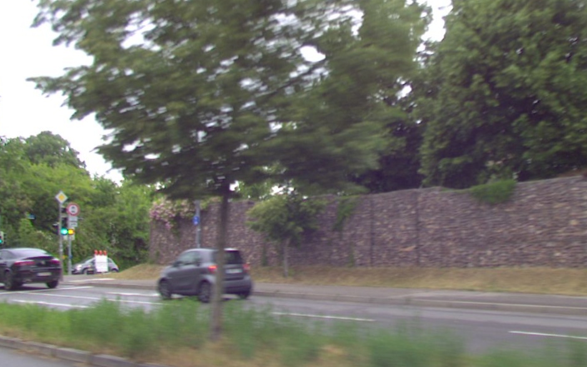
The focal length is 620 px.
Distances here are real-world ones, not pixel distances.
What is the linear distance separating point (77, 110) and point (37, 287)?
17.5 metres

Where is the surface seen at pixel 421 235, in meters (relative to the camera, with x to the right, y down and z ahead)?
(4.77, 1.88, 22.94)

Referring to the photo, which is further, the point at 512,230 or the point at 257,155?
the point at 512,230

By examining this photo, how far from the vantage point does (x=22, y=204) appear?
5851 cm

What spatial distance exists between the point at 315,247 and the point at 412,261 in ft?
15.3

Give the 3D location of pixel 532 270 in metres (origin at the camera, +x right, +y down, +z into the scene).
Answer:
(7.83, 2.76, 19.85)

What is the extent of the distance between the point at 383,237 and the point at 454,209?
10.2 ft

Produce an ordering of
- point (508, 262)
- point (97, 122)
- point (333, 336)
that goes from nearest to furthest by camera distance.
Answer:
point (333, 336)
point (97, 122)
point (508, 262)

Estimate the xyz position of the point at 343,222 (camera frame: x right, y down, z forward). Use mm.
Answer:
(2054, 1545, 25087)

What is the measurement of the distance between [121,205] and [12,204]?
914cm

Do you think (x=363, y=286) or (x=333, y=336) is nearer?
(x=333, y=336)

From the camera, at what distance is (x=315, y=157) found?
25.9ft

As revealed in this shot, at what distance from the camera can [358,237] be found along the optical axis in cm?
2459

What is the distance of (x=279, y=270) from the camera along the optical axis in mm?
27034

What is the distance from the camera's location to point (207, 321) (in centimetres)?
1002

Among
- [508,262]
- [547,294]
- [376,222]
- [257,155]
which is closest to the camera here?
[257,155]

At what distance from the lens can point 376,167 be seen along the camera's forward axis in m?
8.29

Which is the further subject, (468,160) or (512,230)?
(468,160)

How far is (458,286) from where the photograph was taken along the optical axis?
20.2m

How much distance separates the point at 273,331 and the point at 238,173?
125 inches

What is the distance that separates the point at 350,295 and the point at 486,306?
16.3ft

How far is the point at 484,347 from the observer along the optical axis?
951 cm

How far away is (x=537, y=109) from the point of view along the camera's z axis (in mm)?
24764
